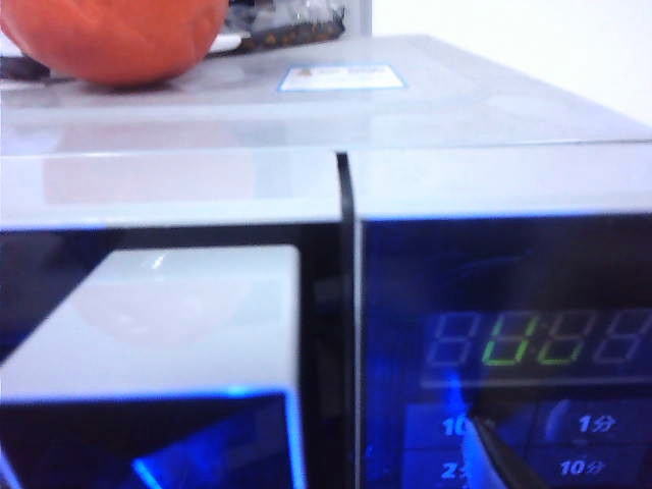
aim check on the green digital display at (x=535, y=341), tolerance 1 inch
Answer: Nope
